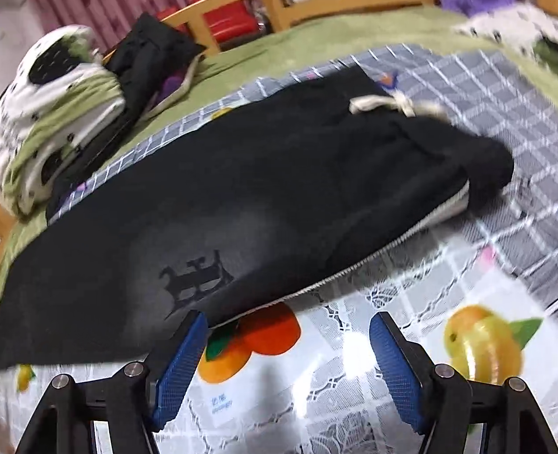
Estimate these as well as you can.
Does the spot at (512, 344) lie farther from the camera than the spot at (246, 133)?
No.
What is the depth value of the spot at (453, 239), in cm? Roughly is fine.
17
what depth is the spot at (343, 325) at
Report lengths in cm. Roughly is fine.
16
Tell me how far into the scene the spot at (274, 390) sits, measured from the camera. Report lengths in cm. Roughly is fine.
15
From where the camera stands, is the spot at (208, 60) or the spot at (152, 253) closer?
spot at (152, 253)
Compute the norm of the vector from the spot at (208, 60) to the spot at (246, 133). Report lengths in cm. Roughly is fine.
72
